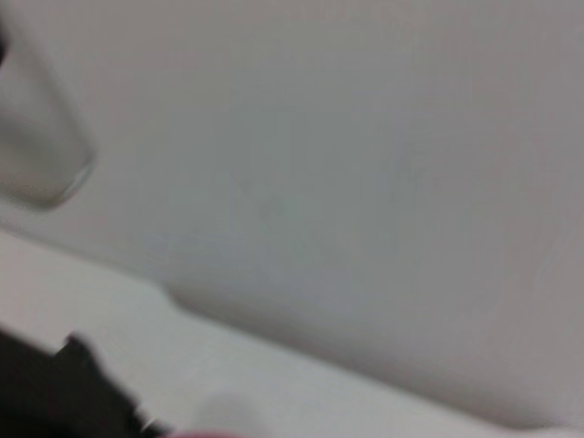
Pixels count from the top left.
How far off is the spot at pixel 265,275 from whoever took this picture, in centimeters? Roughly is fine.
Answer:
52 centimeters
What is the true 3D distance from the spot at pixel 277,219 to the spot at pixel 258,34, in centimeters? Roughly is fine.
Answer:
15 centimeters
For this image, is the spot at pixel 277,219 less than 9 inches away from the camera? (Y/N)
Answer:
N
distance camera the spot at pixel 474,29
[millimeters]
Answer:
342 millimeters
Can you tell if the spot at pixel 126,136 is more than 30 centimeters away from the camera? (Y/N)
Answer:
Y
